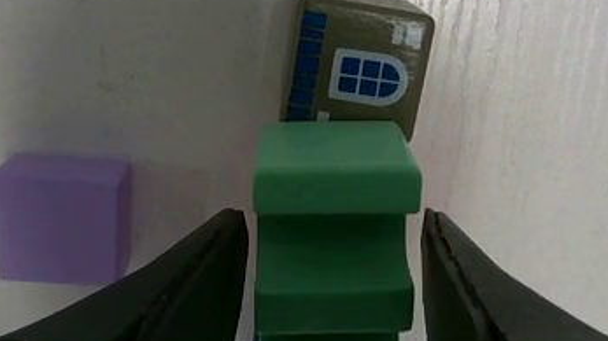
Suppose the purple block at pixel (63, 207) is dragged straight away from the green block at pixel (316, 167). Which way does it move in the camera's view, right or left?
Left.
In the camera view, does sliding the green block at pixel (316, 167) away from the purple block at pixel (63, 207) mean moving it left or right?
Right.
